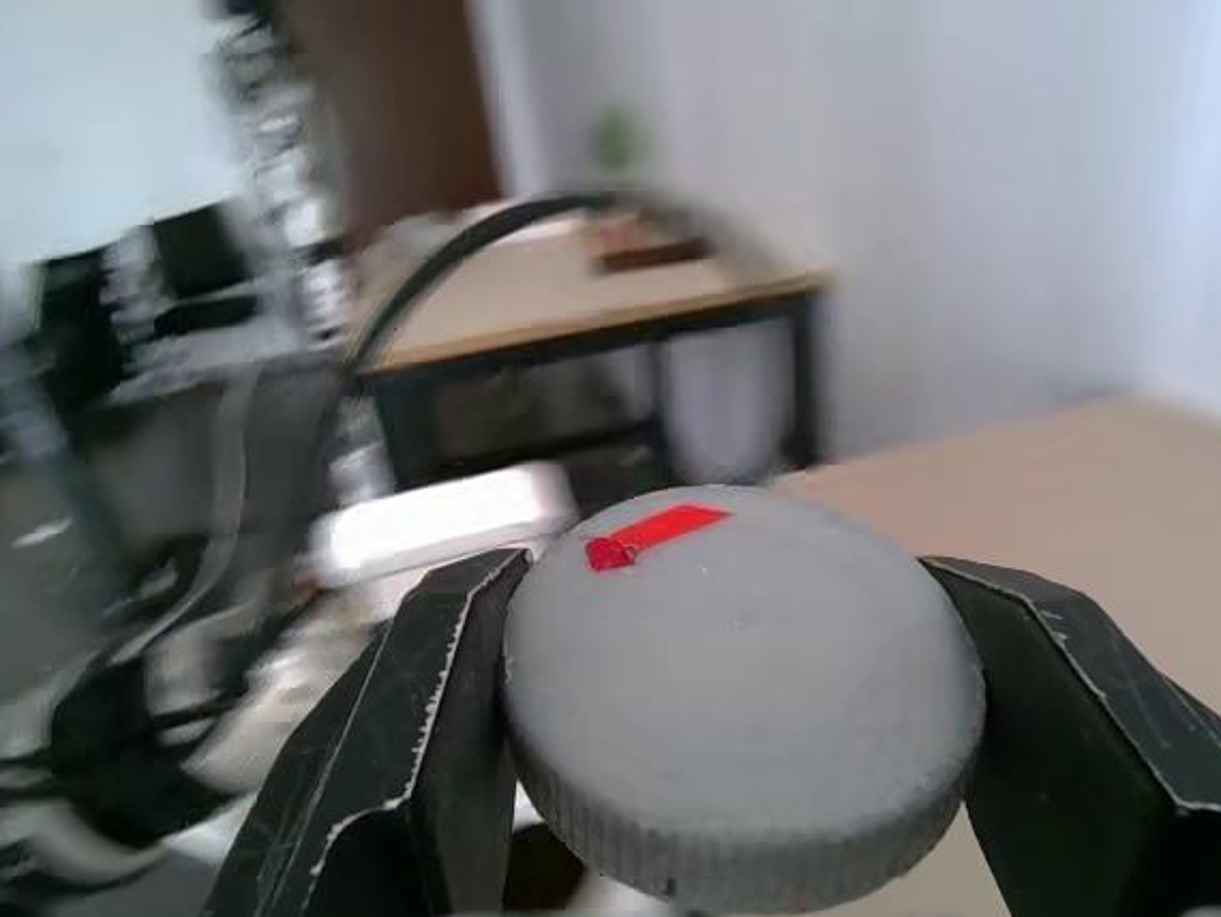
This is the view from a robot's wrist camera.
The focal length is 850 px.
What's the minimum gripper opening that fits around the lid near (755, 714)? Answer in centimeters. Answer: The real-world width of the lid near (755, 714) is close to 4.6 cm.
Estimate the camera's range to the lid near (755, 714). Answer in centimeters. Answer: The distance between the lens and the lid near (755, 714) is 7.5 cm.
